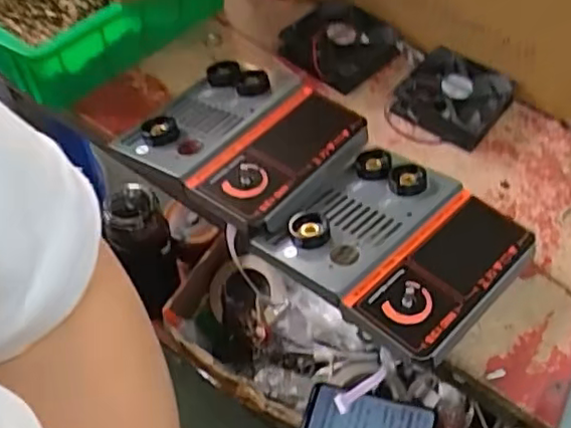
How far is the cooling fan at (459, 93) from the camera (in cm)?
62.8
